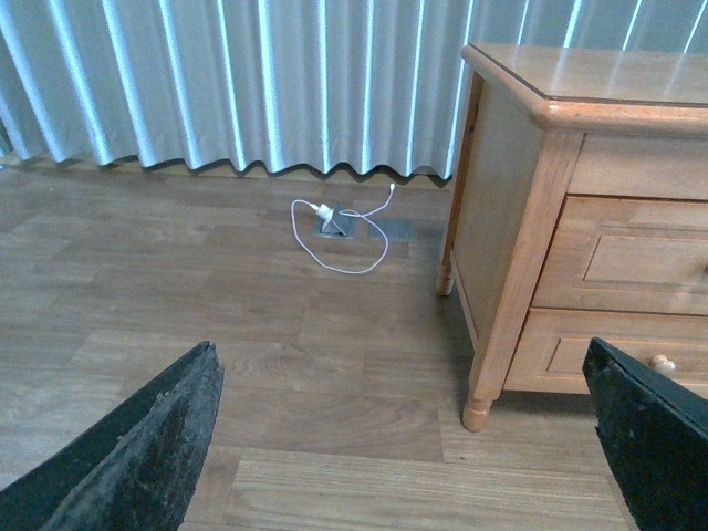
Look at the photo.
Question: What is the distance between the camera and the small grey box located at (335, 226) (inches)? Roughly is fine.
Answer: The depth is 50 in.

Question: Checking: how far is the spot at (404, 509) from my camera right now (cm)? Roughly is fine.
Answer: I'd say 60 cm.

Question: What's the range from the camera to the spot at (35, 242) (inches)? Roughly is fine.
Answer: Roughly 46 in.

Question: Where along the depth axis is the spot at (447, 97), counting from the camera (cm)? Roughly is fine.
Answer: Around 140 cm.

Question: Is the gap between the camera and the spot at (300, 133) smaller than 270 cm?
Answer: Yes

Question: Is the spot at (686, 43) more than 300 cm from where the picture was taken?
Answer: No

